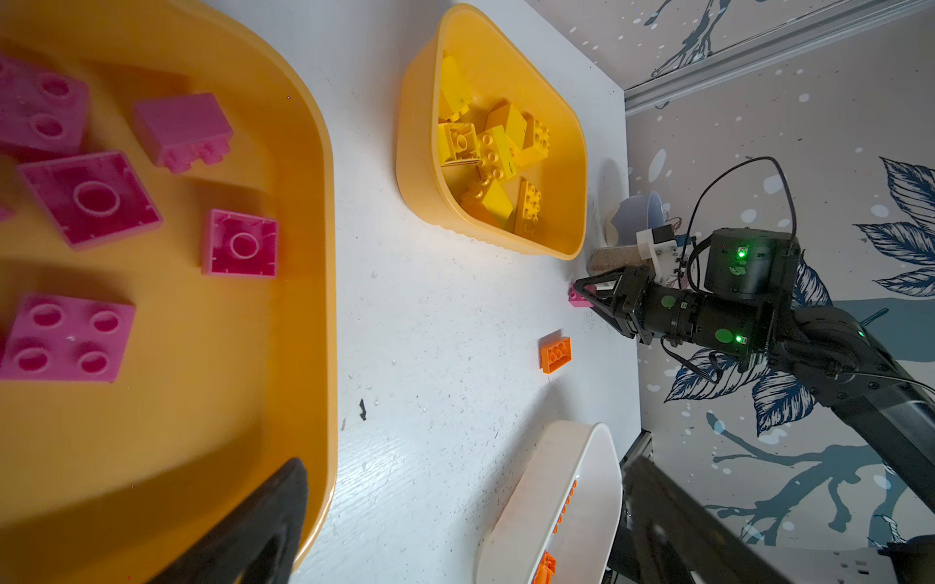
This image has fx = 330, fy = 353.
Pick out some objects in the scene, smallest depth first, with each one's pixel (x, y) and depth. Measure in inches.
yellow bin: [220, 383]; 7.4 in
yellow toy brick: [455, 94]; 11.2 in
yellow toy brick: [458, 144]; 11.8 in
yellow toy brick: [486, 201]; 12.3 in
yellow bin: [495, 70]; 12.4 in
yellow toy brick: [496, 162]; 13.0 in
yellow toy brick: [506, 115]; 13.5 in
yellow toy brick: [536, 146]; 14.4 in
yellow toy brick: [529, 199]; 15.7 in
orange toy brick: [553, 356]; 17.4 in

